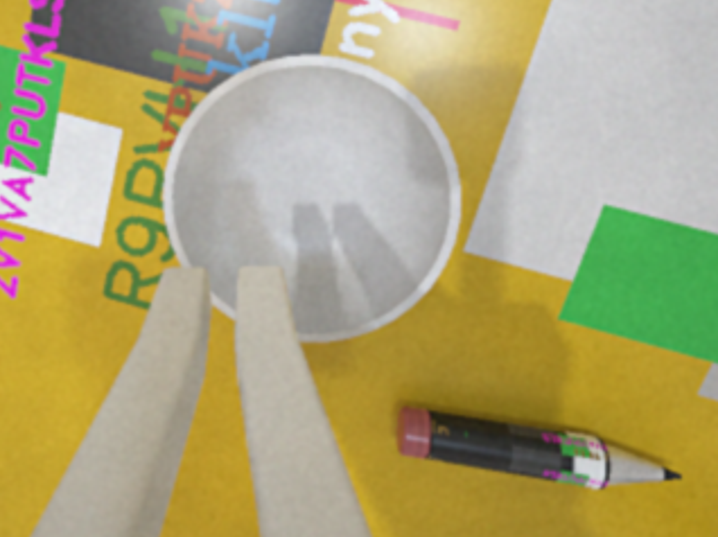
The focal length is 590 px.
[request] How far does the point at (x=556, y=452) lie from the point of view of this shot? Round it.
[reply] 10 in
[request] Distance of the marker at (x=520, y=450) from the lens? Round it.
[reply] 10 in
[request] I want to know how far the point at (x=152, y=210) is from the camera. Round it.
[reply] 9 in
